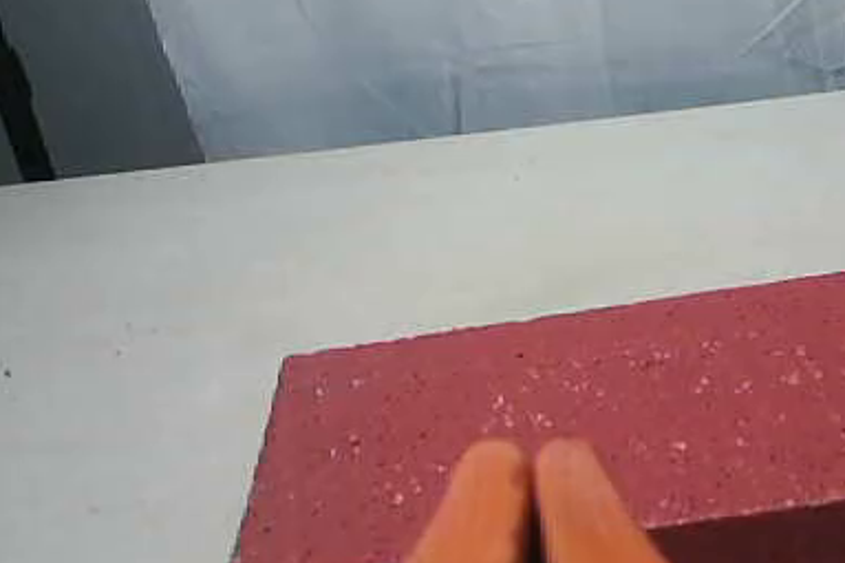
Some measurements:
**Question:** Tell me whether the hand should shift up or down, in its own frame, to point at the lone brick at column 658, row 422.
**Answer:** To aim directly at the lone brick at column 658, row 422, the end effector must shift, in its own frame, down.

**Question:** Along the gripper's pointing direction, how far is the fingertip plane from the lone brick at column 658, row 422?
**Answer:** Ignoring sideways offset, the lone brick at column 658, row 422 is ahead of the fingertips along the tool axis by 206 millimeters.

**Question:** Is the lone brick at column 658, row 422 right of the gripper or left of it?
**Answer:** In this image, the lone brick at column 658, row 422 sits on the gripper's right.

